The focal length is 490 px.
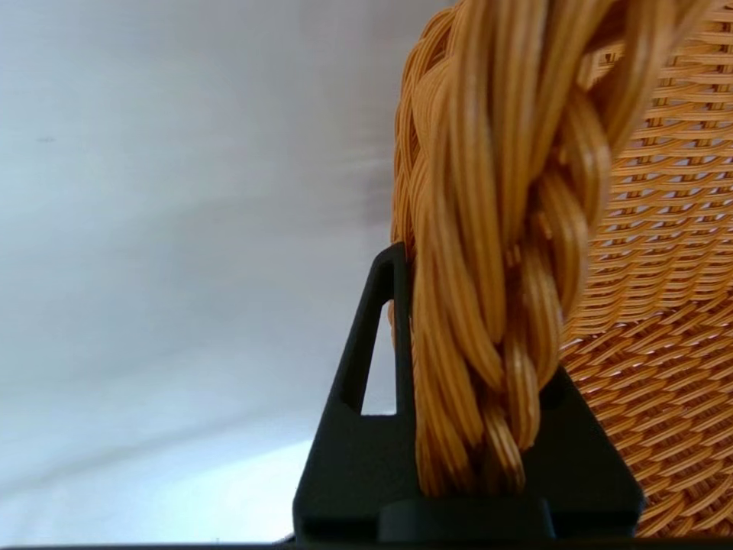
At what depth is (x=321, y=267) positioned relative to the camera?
0.650 ft

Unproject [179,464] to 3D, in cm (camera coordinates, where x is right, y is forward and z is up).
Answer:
(-8.4, 22.7, -8.6)

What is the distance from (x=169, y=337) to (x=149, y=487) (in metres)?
0.086

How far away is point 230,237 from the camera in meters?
0.177

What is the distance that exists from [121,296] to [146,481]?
100mm

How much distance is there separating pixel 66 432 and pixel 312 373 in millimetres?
98

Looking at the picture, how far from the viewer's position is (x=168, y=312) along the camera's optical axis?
0.184 metres

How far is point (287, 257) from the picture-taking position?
190 millimetres

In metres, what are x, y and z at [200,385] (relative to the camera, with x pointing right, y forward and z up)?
(-0.068, 0.208, -0.046)

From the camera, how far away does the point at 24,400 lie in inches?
7.16

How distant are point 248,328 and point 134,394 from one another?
0.164 feet

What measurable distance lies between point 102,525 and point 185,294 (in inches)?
5.05

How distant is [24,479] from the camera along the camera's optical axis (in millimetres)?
200

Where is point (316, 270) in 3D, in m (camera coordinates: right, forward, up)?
(-0.019, 0.198, 0.002)

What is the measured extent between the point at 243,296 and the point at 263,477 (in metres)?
0.116

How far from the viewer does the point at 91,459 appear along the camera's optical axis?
8.14 inches

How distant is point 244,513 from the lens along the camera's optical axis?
26.6 cm

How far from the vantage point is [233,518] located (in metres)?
0.265
